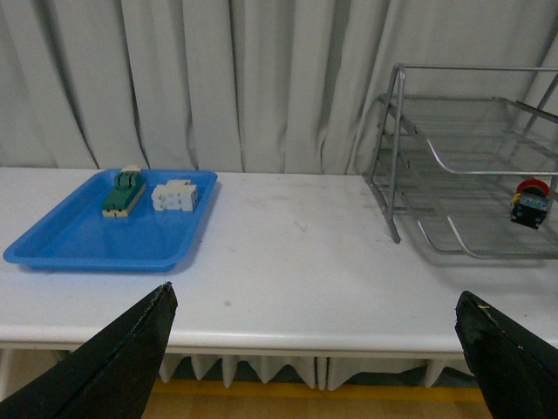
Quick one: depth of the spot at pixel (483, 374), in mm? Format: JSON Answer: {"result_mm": 87}
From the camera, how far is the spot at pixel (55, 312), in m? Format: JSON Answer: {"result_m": 0.439}
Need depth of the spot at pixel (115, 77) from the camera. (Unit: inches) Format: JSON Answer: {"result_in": 26.8}
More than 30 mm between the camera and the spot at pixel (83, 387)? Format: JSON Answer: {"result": true}
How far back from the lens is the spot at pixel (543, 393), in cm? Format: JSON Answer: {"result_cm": 7.0}
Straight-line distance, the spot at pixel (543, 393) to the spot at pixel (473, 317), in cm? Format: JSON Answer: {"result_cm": 2.3}
